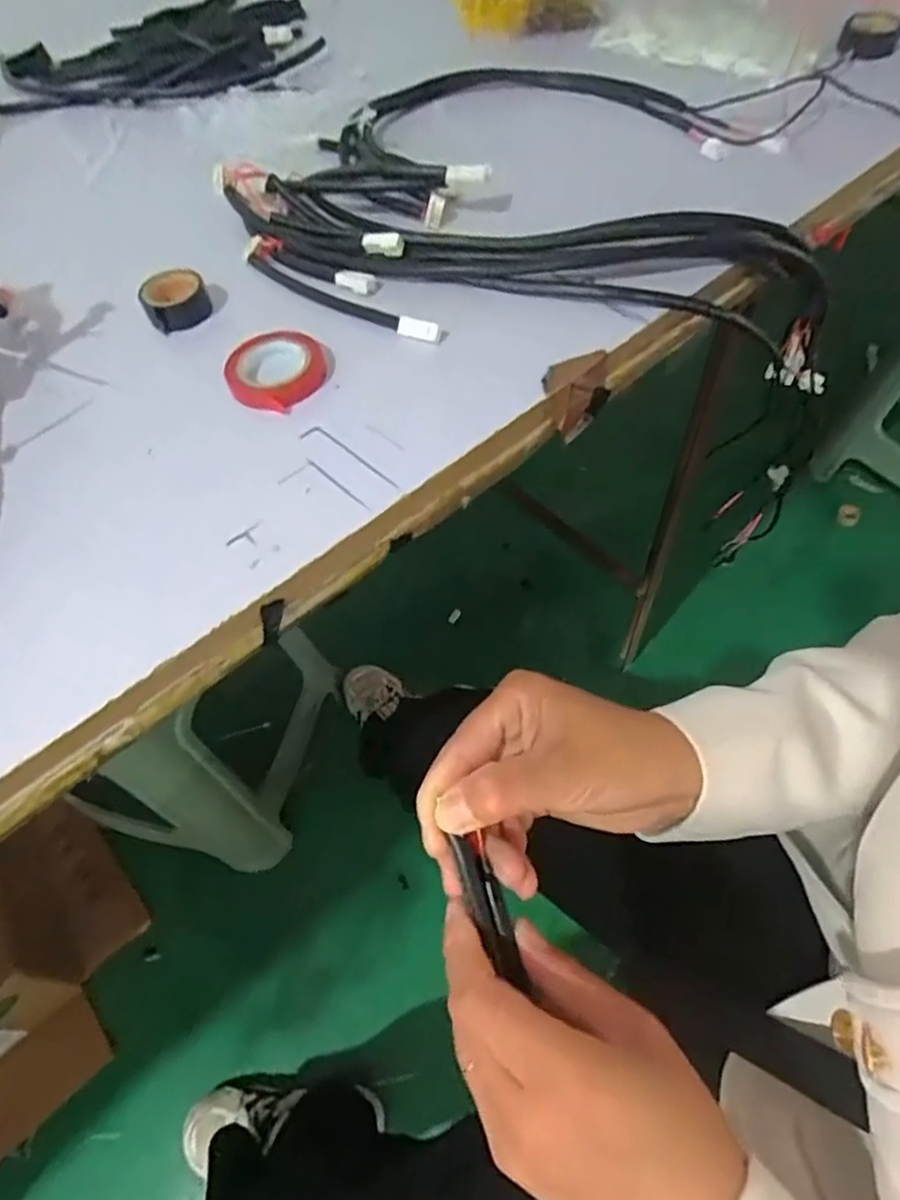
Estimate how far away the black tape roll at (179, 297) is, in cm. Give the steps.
Opposite edges: (145, 313), (205, 285)
Real size ≈ 4.3 cm
Apparent size = √((205 − 145)² + (313 − 285)²) = 66 px
Focal length ≈ 650 px
Distance from the camera = focal length × real size / apparent size = 650 × 4.3 / 66 = 42.3 cm
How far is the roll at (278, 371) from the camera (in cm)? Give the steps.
Opposite edges: (223, 371), (332, 371)
Real size ≈ 6.5 cm
Apparent size = 332 − 223 = 109 px
Distance from the camera = focal length × real size / apparent size = 650 × 6.5 / 109 = 38.8 cm
